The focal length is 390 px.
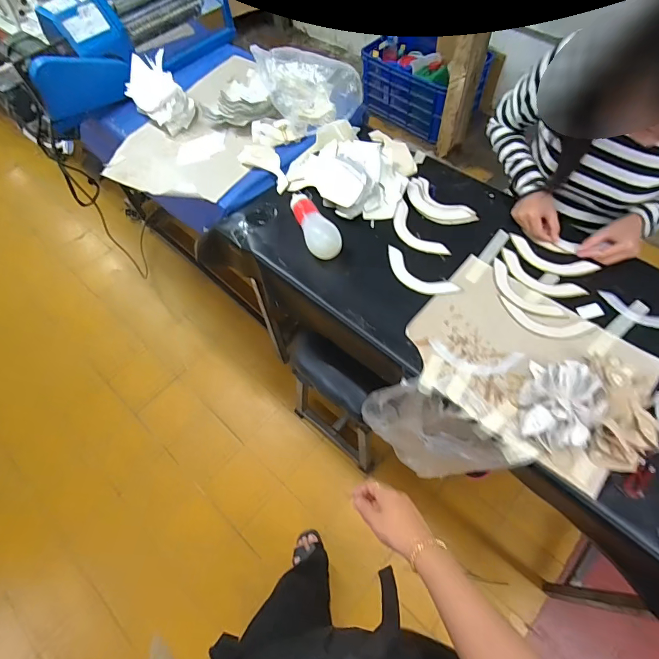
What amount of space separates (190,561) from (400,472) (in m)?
0.741

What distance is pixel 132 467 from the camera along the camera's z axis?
54.45 inches

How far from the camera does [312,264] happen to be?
0.836 metres

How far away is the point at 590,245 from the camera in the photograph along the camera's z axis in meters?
0.790

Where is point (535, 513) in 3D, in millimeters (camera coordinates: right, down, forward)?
(639, 570, 1218)

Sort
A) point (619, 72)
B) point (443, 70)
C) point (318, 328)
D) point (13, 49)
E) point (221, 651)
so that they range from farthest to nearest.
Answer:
point (443, 70) → point (13, 49) → point (318, 328) → point (619, 72) → point (221, 651)

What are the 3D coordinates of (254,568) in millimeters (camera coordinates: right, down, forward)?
(-241, 765, 1263)

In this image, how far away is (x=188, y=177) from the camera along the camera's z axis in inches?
37.86

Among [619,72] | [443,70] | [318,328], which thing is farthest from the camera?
[443,70]

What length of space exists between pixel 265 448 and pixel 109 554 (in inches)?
22.44

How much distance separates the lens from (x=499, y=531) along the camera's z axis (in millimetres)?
1248

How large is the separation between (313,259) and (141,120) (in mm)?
703

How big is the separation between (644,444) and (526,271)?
0.366 m

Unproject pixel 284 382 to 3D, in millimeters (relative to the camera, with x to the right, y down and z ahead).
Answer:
(-168, 199, 1472)

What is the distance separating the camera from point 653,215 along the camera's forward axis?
760mm

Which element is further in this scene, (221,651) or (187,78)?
(187,78)

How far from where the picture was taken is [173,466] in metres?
1.390

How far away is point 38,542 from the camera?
1277 millimetres

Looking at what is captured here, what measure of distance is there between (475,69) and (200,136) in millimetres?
1274

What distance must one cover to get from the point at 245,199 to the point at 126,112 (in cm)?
48.5

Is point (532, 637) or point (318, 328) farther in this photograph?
point (532, 637)

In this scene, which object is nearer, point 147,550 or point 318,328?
point 318,328

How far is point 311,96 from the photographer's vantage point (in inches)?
39.62
